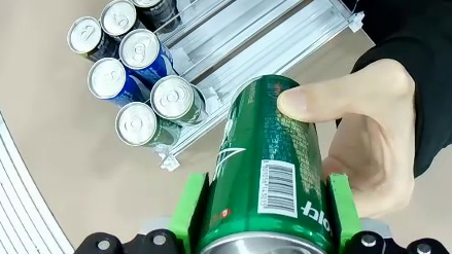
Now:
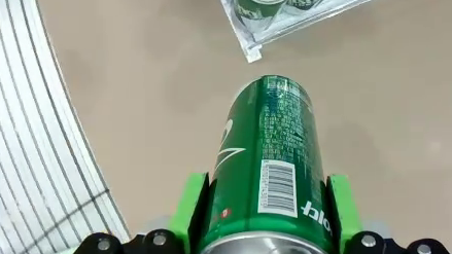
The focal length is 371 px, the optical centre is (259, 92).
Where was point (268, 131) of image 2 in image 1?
moved
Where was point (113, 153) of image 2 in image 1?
hidden
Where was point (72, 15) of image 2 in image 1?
[44, 158]
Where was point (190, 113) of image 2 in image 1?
[138, 216]
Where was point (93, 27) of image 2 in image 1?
[59, 164]
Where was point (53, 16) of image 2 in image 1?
[31, 160]
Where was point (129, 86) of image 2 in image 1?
[92, 204]
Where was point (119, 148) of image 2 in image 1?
hidden
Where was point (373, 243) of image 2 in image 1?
on the gripper
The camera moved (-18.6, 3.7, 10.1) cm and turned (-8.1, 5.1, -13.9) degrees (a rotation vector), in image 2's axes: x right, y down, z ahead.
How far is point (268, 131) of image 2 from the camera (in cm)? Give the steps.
Match in image 1: it moved, so can't triangulate
Estimated depth ≈ 14.9 cm
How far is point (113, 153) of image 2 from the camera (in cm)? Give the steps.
Match in image 1: hidden, so can't triangulate
Estimated depth ≈ 42.4 cm
